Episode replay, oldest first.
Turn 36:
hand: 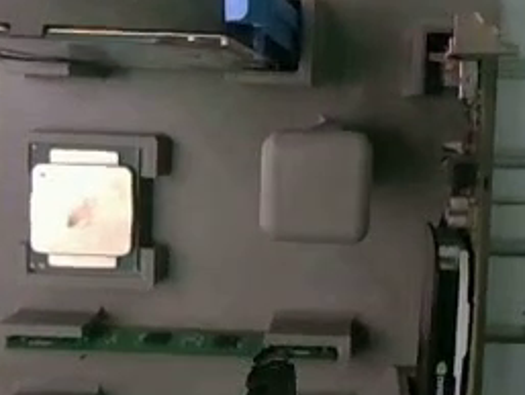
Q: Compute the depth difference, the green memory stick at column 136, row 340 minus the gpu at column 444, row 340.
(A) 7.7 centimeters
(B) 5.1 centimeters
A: A
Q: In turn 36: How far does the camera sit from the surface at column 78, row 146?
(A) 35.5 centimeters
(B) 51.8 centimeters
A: A
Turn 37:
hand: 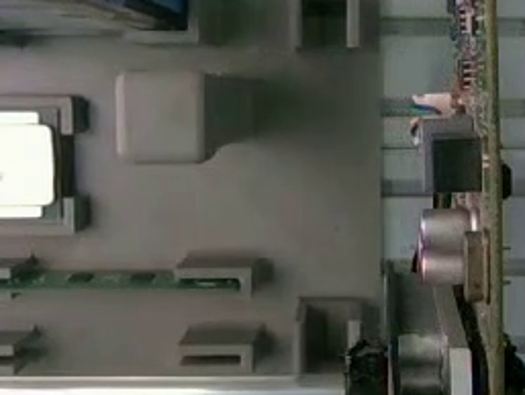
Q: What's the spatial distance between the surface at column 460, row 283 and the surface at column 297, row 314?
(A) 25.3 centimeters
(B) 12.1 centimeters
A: A
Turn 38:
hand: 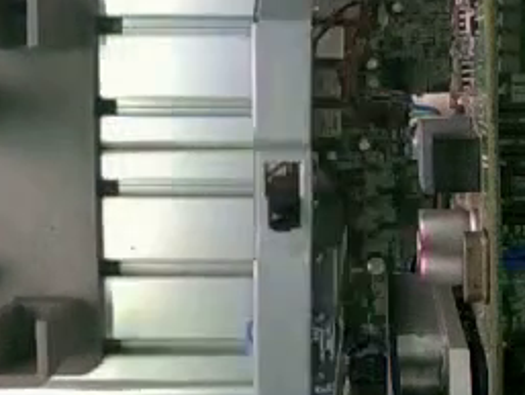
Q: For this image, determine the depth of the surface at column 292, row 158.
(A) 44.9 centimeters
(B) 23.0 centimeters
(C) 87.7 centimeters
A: B
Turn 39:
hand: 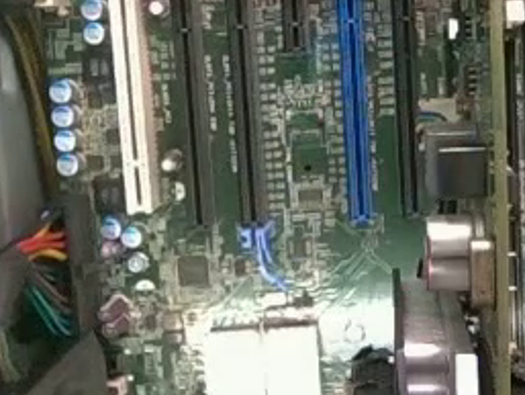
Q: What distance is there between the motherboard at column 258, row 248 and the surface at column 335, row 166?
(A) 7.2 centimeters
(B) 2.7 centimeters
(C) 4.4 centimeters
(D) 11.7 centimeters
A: C
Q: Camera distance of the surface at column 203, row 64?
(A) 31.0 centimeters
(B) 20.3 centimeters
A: A
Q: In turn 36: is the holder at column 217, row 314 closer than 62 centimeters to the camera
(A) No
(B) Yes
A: B
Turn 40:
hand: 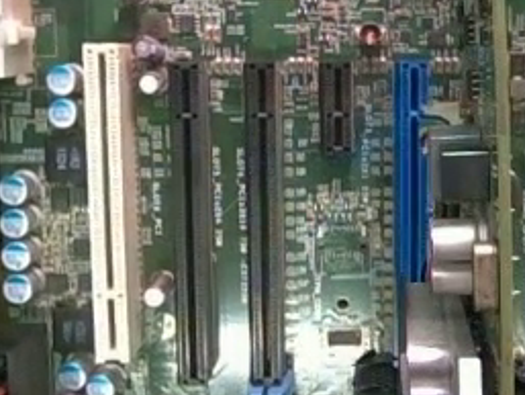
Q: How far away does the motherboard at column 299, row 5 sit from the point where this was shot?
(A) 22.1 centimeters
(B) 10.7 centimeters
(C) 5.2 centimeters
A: A
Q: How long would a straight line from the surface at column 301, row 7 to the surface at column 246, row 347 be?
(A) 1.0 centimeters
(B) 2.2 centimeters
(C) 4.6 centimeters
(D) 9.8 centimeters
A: D
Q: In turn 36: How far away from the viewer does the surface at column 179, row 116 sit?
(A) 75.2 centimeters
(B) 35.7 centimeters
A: B
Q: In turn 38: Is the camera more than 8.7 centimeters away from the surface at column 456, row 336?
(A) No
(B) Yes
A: B
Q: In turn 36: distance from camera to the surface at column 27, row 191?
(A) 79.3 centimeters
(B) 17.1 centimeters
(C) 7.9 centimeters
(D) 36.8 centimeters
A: D
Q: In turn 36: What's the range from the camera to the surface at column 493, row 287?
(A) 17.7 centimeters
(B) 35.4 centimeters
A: B
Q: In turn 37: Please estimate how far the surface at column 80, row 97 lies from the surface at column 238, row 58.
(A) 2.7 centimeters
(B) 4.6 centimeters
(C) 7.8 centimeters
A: C
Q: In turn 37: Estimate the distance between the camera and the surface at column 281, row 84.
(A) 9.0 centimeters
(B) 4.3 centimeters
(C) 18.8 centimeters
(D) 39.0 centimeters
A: D
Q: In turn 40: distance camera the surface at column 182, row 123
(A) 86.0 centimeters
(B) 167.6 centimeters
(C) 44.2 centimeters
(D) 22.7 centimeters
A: D
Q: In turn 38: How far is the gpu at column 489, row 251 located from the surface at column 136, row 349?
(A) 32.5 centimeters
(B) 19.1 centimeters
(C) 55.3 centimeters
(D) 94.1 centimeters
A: A
